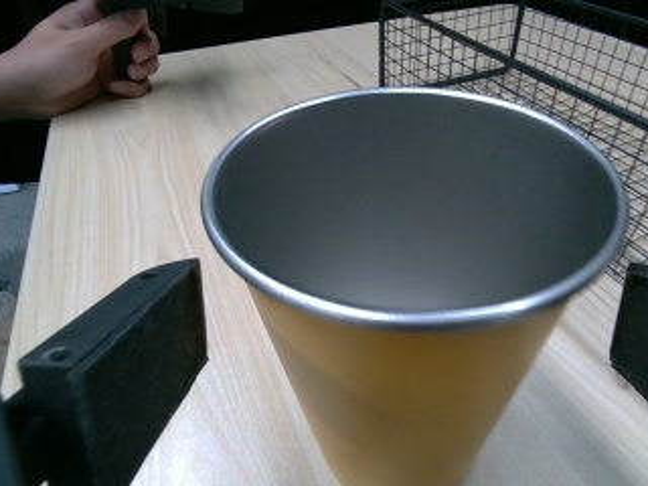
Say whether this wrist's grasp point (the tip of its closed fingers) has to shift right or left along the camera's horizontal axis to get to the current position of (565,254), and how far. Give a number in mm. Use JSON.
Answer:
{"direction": "right", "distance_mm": 38}

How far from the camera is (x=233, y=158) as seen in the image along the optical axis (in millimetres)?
103

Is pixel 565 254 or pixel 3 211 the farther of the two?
pixel 3 211

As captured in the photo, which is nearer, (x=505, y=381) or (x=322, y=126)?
(x=505, y=381)

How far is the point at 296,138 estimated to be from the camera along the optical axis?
0.398 feet

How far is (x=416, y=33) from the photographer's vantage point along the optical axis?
533 mm

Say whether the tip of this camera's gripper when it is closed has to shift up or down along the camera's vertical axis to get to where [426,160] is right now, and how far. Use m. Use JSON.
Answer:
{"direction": "up", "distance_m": 0.031}

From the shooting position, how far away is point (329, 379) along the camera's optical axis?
3.29 inches

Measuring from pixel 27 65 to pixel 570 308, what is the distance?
417mm

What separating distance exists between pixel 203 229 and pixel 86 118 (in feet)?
0.69

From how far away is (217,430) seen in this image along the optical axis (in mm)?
171

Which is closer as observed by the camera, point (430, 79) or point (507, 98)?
point (507, 98)

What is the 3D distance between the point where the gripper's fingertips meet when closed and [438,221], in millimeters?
36

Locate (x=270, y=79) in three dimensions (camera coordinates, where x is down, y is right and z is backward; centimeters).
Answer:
(-16.0, -5.1, -43.8)

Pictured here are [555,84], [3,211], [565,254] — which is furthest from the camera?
[3,211]

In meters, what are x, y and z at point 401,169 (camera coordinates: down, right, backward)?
(-0.023, 0.024, -0.134)

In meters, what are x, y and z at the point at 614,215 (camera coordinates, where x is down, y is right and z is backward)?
(-0.005, 0.054, -0.076)

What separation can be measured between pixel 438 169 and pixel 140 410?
9.9 centimetres

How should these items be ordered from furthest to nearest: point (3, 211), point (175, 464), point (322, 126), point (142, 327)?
point (3, 211), point (175, 464), point (322, 126), point (142, 327)

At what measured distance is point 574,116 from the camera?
0.34 meters

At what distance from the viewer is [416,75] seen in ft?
1.36

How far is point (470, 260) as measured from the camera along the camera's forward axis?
13.7 cm

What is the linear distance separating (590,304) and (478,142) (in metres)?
0.13

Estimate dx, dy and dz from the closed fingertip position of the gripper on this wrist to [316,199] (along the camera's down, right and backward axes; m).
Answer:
(-0.019, -0.021, -0.021)

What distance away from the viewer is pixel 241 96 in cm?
41.3

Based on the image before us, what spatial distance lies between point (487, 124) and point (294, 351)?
3.16 inches

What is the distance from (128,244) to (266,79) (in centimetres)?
24.6
